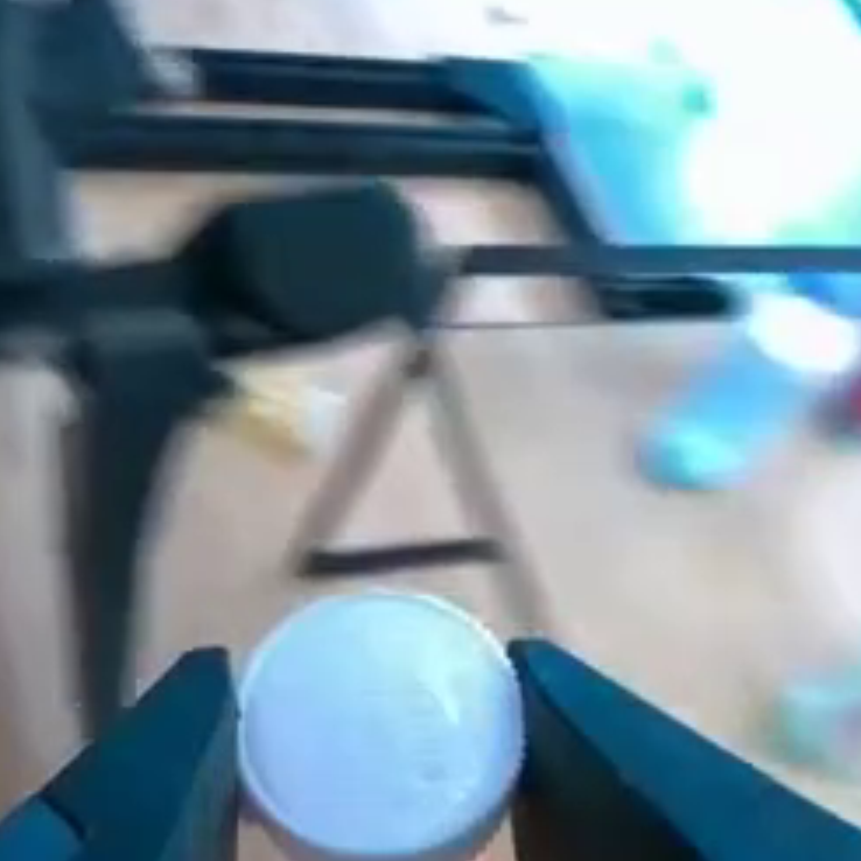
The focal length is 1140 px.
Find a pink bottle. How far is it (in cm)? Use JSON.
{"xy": [376, 684], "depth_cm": 9.4}
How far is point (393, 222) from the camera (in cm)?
21.3
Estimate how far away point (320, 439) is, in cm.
50.4
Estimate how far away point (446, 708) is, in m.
0.093
